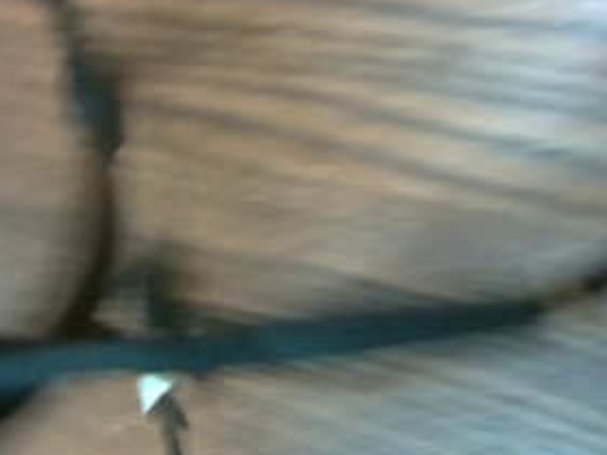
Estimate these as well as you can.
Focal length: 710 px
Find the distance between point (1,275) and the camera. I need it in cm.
The camera is 22.5 centimetres from point (1,275).
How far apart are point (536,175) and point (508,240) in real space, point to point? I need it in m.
Around 0.015 metres, point to point.
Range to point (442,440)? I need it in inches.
The depth is 6.3 inches.
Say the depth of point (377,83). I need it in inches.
I'd say 6.1 inches.
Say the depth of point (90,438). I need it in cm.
Roughly 22.0 centimetres from the viewpoint.
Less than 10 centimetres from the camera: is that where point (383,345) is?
no
